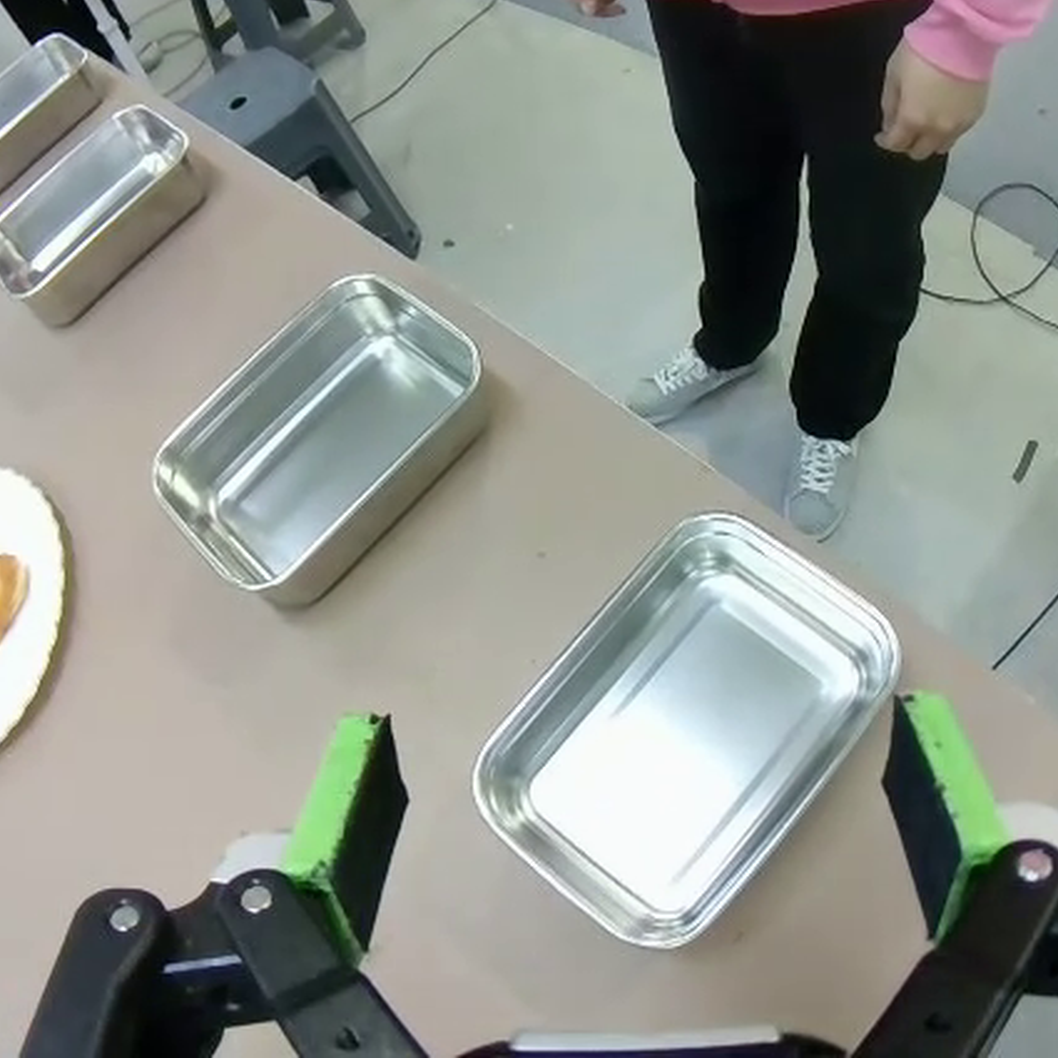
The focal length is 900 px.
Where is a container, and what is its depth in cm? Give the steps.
Location: (354, 409)
Opposite edges: (206, 556), (444, 318)
Span in pixels = sqrt((444 - 206)**2 + (556 - 318)**2) = 337 px
True span ~ 19.4 cm
Distance = focal length * true span / span in pixels = 900 * 19.4 / 337 = 51.8 cm
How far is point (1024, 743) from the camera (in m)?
0.410
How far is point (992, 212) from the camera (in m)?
1.668
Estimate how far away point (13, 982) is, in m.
0.402
